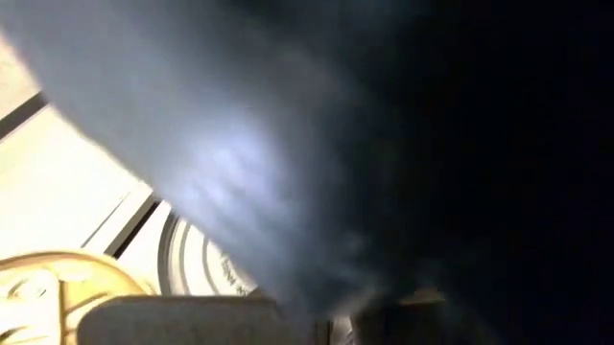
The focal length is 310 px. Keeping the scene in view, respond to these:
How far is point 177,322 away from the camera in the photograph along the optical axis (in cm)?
3.5

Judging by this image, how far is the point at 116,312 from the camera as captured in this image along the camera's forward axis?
1.36 inches

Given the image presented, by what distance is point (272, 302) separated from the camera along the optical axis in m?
0.034

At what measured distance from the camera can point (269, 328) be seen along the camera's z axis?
0.116 feet

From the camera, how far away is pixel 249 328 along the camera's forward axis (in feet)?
0.115

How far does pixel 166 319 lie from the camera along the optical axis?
3.5 centimetres

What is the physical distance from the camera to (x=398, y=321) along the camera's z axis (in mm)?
54
